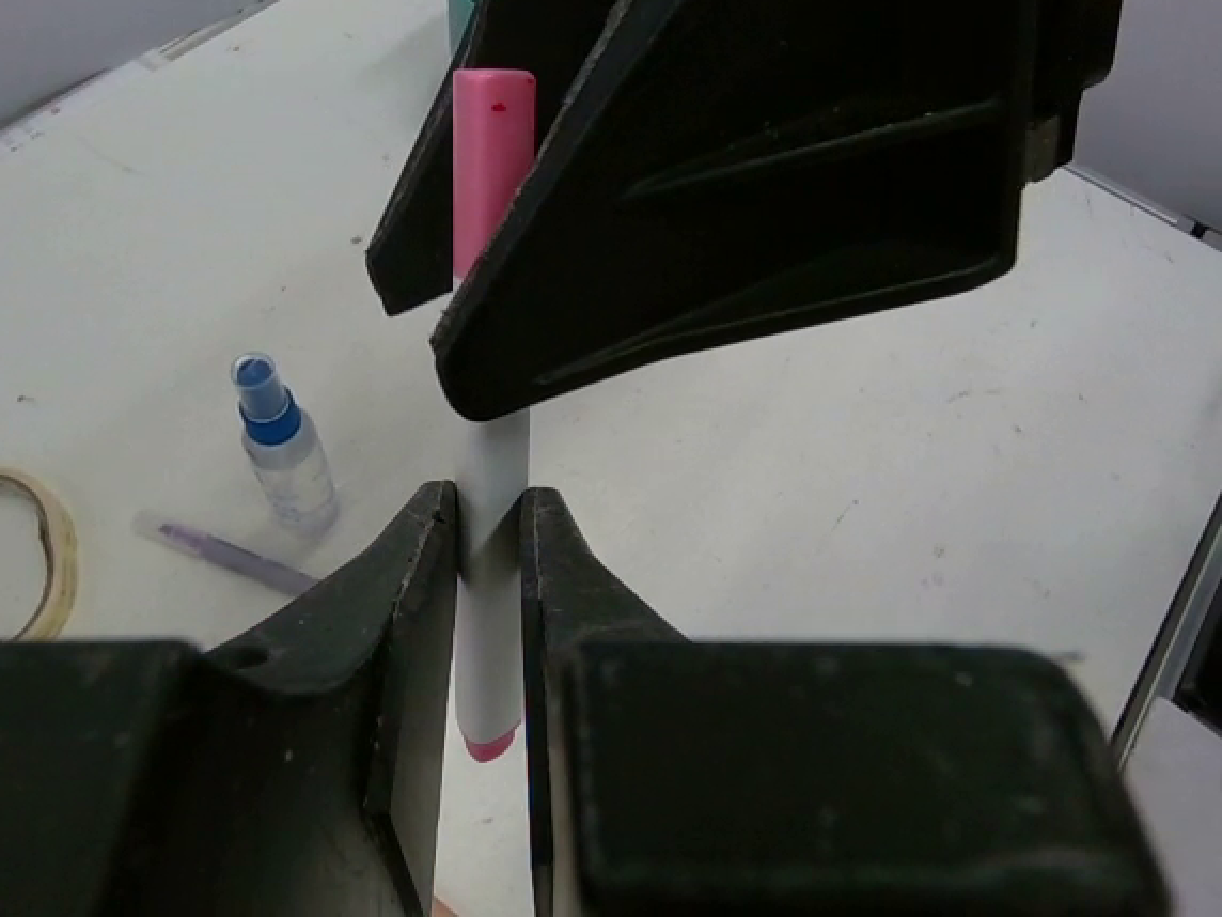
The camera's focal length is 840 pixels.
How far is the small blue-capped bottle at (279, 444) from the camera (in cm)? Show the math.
Physical size ≈ 3.0 cm
Endpoints: (248, 457), (315, 430)
Size in pixels = √((315 - 248)² + (457 - 430)²) = 72 px
Distance from the camera = focal length × physical size / size in pixels = 840 × 3.0 / 72 = 35.0 cm
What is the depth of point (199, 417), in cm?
45.4
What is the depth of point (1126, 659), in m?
0.414
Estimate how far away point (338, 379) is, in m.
0.471
